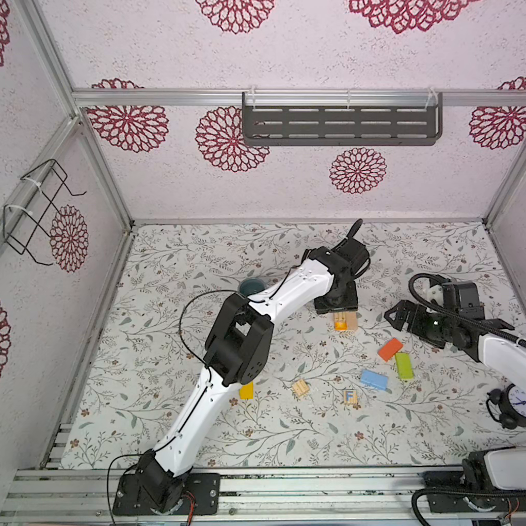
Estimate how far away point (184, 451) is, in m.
0.635
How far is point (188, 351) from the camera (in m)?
0.600
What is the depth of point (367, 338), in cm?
97.8
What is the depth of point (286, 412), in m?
0.859
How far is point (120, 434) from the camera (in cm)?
83.0
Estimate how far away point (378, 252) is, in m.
1.167
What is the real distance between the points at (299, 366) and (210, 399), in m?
0.339
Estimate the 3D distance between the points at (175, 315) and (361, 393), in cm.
51.6
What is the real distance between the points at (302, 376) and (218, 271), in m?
0.396
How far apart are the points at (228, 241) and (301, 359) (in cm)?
44.6
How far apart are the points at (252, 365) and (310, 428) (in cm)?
32.3
